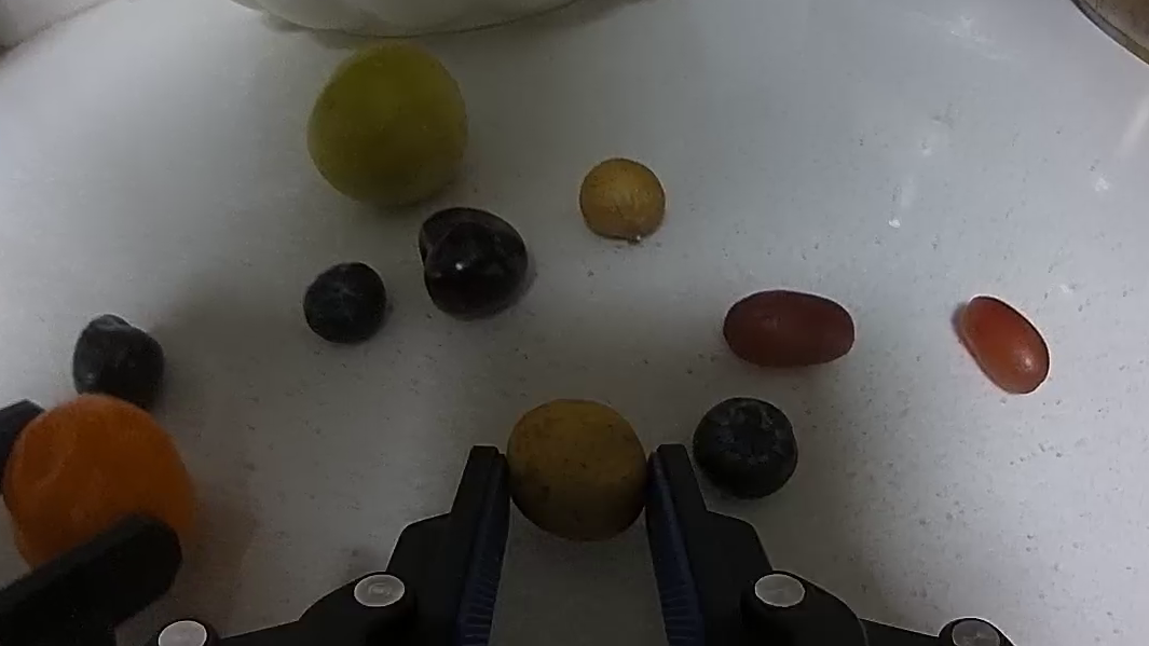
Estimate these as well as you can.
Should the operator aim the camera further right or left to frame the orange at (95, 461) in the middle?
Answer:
left
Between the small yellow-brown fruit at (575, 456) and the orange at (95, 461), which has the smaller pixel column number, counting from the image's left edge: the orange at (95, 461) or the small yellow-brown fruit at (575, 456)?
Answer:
the orange
